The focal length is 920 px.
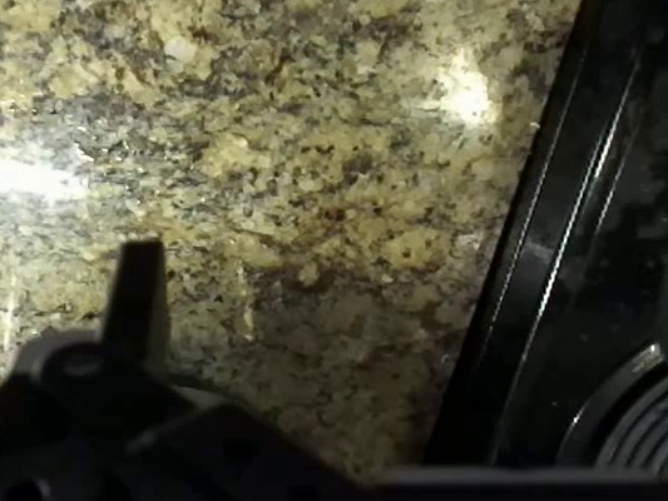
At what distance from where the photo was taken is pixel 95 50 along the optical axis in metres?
0.463

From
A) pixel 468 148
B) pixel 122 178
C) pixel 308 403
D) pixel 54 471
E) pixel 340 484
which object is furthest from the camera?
pixel 308 403

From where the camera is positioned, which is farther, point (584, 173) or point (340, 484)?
point (584, 173)

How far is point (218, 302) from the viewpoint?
54.7cm

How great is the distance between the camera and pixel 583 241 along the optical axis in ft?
1.679

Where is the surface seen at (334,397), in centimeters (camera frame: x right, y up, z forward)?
(-0.1, -9.3, 59.6)

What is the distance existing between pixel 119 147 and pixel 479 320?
244mm

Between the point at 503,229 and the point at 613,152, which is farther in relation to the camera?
the point at 503,229

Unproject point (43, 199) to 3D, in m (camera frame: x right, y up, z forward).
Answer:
(-0.161, 0.028, 0.495)

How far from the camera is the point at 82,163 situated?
0.490m

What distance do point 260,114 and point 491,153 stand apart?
13.8cm

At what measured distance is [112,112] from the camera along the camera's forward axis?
1.574 feet

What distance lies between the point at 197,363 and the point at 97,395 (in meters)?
0.461

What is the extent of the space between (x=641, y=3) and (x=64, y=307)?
353 millimetres

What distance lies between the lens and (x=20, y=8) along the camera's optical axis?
445 mm

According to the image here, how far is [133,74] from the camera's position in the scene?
473 millimetres

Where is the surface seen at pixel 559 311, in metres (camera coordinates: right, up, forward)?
(0.125, -0.033, 0.531)

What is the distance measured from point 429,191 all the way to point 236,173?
114 millimetres

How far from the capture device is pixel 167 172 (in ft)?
1.647

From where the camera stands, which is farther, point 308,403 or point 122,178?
point 308,403

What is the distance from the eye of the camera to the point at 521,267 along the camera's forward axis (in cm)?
54.2

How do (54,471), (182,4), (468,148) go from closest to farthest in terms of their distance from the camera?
(54,471) < (182,4) < (468,148)

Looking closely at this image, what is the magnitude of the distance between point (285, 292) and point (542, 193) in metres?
0.159
